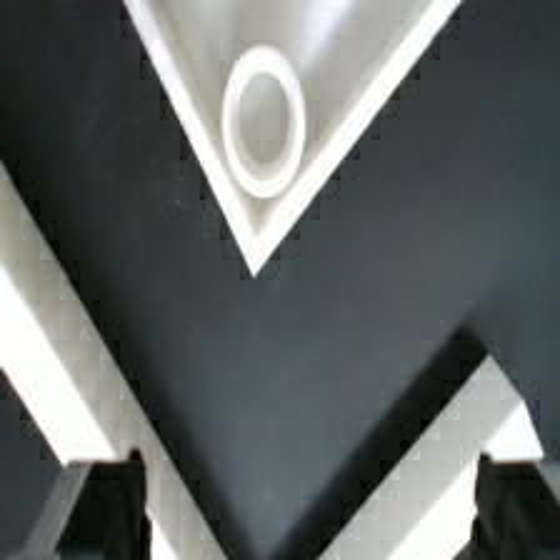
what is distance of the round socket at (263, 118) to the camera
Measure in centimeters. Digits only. 17.6
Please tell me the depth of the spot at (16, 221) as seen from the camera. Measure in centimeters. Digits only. 17.4
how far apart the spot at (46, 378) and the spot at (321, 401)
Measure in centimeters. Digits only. 12.7
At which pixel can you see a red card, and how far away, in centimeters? red card not found
